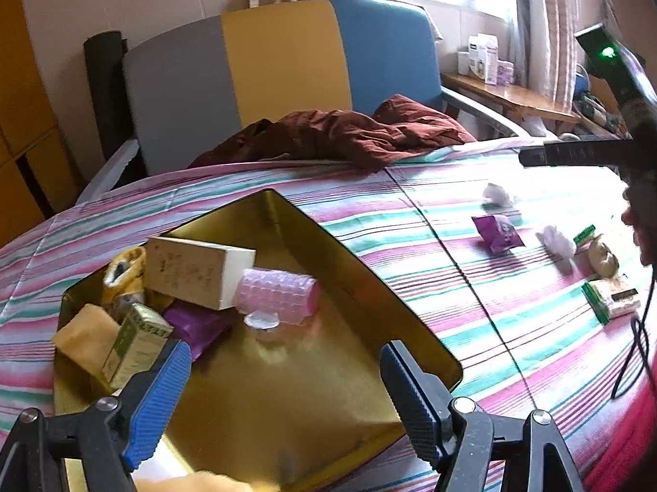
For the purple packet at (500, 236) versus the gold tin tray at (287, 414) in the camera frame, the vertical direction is up.
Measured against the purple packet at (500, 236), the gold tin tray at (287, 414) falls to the left in the image.
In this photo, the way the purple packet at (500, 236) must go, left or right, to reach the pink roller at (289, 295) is left.
